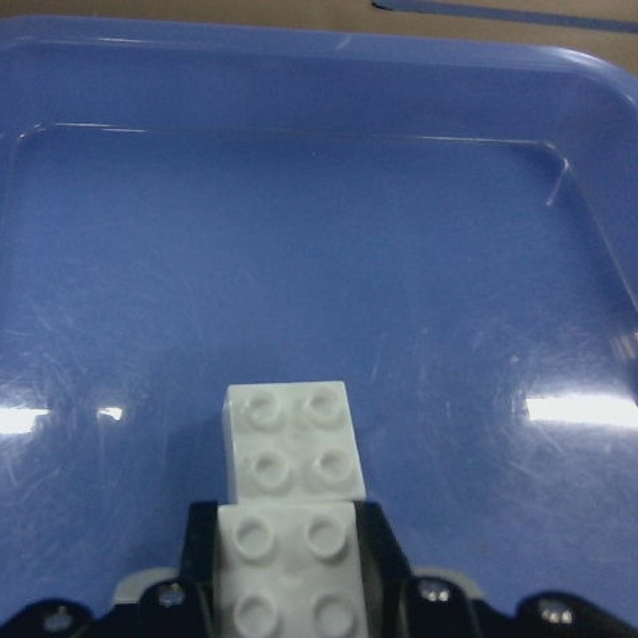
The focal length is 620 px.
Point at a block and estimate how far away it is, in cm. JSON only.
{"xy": [291, 448], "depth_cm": 15.6}
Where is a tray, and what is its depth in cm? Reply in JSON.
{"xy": [140, 218], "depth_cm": 21.5}
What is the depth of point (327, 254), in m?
0.216
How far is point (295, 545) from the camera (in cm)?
13.8
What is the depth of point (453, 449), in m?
0.183
